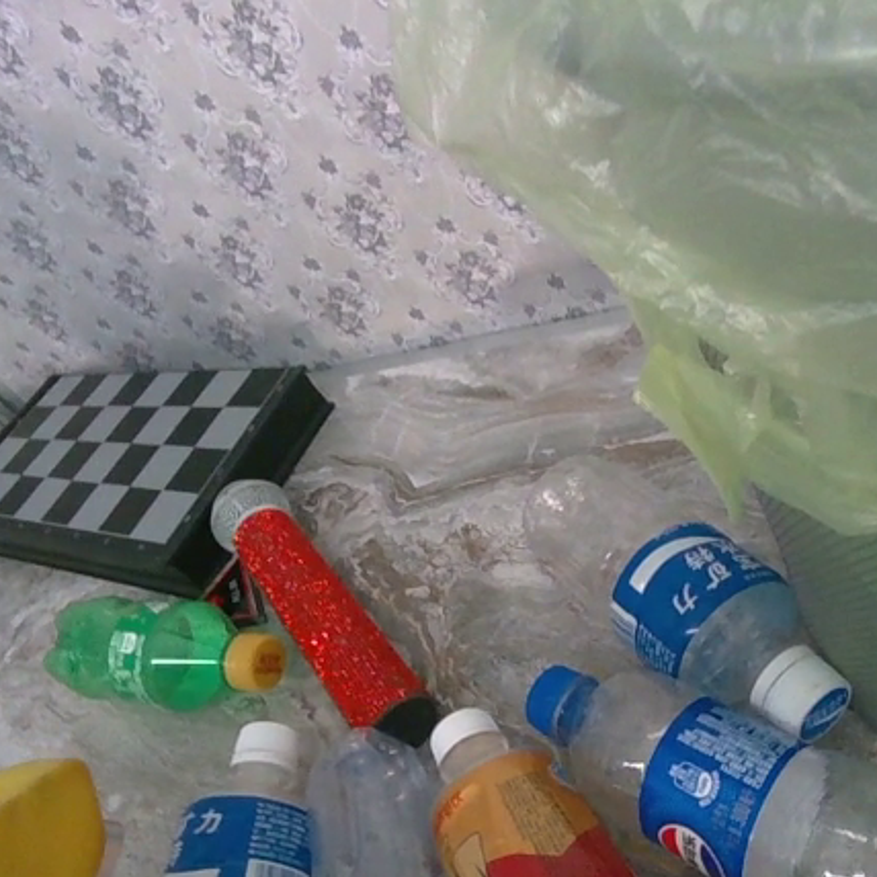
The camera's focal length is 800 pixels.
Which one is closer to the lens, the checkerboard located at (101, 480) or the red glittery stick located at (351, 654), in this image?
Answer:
the red glittery stick
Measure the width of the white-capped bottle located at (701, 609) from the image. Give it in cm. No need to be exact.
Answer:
6 centimeters
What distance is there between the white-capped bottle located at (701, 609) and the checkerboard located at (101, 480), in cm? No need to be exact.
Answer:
48 centimeters
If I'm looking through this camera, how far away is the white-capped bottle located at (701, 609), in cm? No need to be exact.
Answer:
30 centimeters
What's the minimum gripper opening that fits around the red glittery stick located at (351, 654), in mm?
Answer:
37 millimeters
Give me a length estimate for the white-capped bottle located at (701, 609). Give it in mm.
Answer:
161 millimeters
